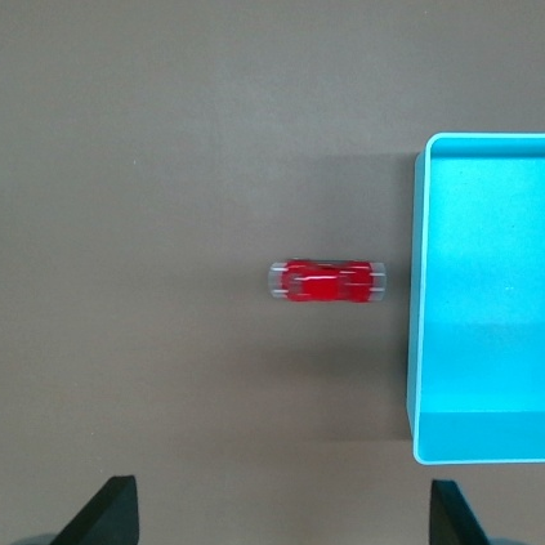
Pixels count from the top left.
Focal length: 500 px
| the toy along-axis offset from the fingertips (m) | 0.374 |
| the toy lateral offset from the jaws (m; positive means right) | +0.020 |
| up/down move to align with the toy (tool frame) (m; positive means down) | -0.050 |
